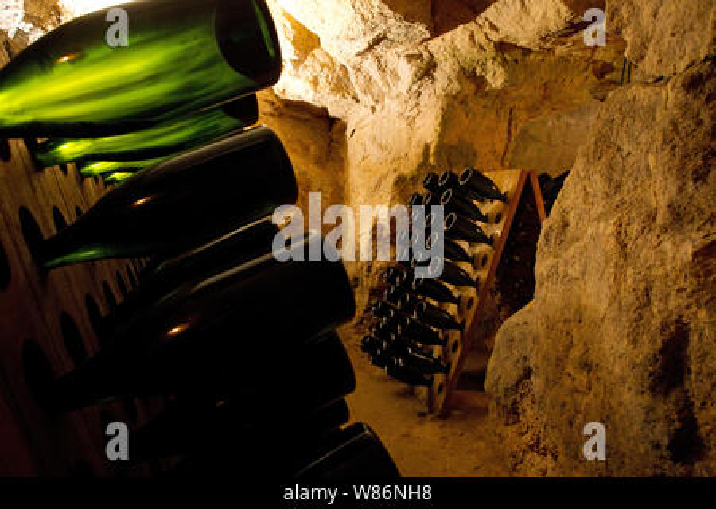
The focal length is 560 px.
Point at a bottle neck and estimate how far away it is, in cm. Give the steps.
Position in the image: (66, 250)
Edges: (35, 253), (104, 250)
Size in pixels = sqrt((104 - 35)^2 + (253 - 250)^2) = 69 px
True size: about 5.7 cm
Depth = focal length * true size / size in pixels = 560 * 5.7 / 69 = 46.3 cm
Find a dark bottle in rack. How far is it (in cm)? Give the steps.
Position in the image: (210, 333)
Edges: (38, 396), (347, 279)
Size in pixels = sqrt((347 - 38)^2 + (396 - 279)^2) = 330 px
True size: about 27.6 cm
Depth = focal length * true size / size in pixels = 560 * 27.6 / 330 = 46.8 cm
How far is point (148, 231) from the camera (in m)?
0.537
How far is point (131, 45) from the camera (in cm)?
48.1
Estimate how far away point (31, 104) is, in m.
0.471
